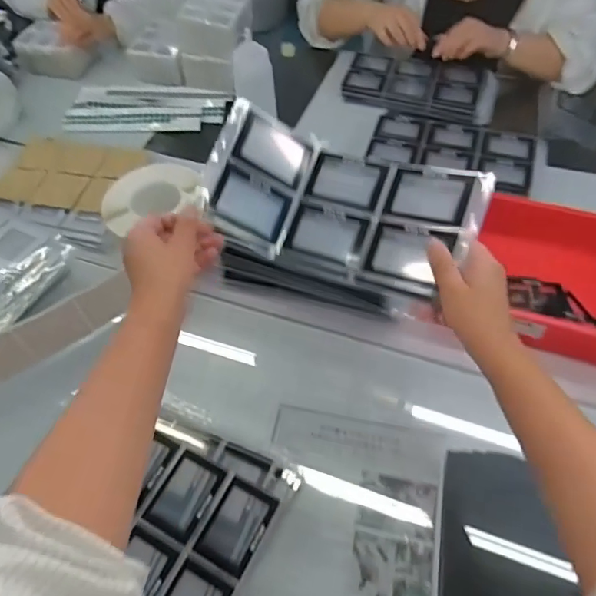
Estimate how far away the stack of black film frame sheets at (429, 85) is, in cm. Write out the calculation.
Opposite edges: (345, 75), (496, 99)
Real size ~ 31.5 cm
Size in the image = sqrt((496 - 345)**2 + (99 - 75)**2) = 153 px
Focal length ~ 490 px
Distance from the camera = focal length * real size / size in the image = 490 * 31.5 / 153 = 100.9 cm
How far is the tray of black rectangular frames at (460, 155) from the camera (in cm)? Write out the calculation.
Opposite edges: (373, 136), (532, 168)
Real size ~ 28.1 cm
Size in the image = sqrt((532 - 373)**2 + (168 - 136)**2) = 162 px
Distance from the camera = focal length * real size / size in the image = 490 * 28.1 / 162 = 85.0 cm
